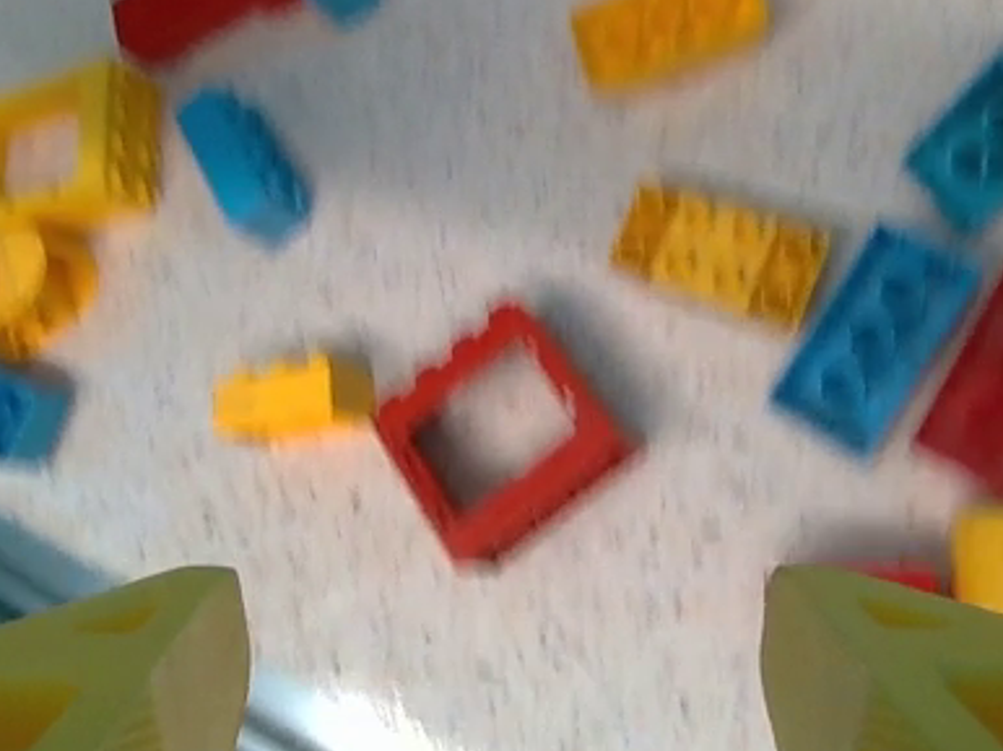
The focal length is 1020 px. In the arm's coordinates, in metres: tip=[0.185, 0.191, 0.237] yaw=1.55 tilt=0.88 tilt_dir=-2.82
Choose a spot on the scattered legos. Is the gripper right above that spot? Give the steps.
Scattered legos: at (718, 250)
Where the gripper would land: (803, 612)
Offset right in the image ~ -0.012 m
Offset up in the image ~ 0.106 m
Image right, in the arm's axes = (cos(yaw), sin(yaw)) = (cos(1.55), sin(1.55)) = (0.021, 1.000)
Image up, in the arm's axes = (-sin(yaw), cos(yaw)) = (-1.000, 0.021)
Move = offset right * image right + offset up * image up = -0.012 * (0.021, 1.000) + 0.106 * (-1.000, 0.021) = (-0.106, -0.010) m
New position = tip + move = (0.185, 0.191) + (-0.106, -0.010) = (0.079, 0.181) m
Distance to move = sqrt((-0.106)**2 + (-0.010)**2) = 0.106 m
Lined up (within 0.02 m)? 0.106 >= 0.02, so no
